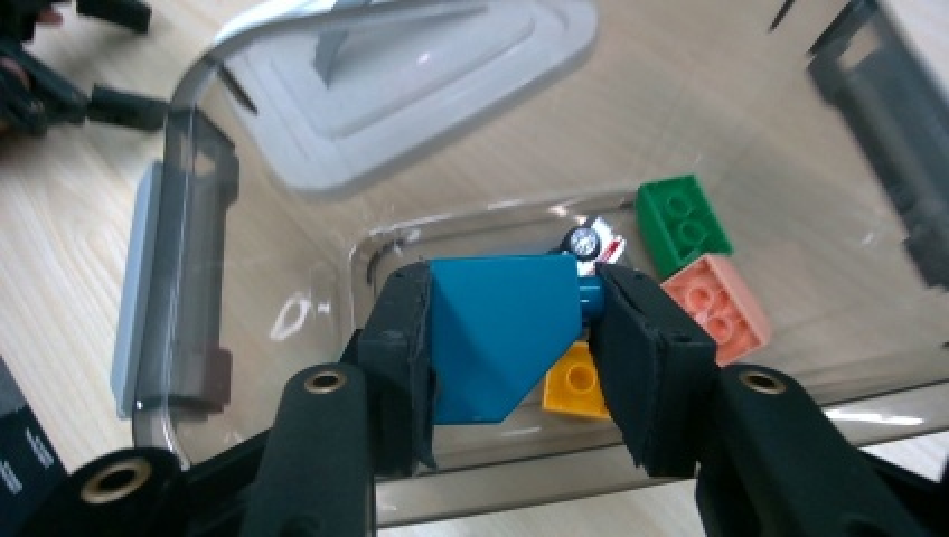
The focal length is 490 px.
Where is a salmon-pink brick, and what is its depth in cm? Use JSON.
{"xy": [715, 307], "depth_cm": 22.7}
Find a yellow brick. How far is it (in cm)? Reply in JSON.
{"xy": [576, 388], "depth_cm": 21.9}
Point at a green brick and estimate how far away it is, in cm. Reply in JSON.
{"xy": [681, 224], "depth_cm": 24.4}
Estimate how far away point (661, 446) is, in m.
0.075
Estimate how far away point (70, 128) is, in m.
0.327
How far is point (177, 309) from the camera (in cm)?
13.6
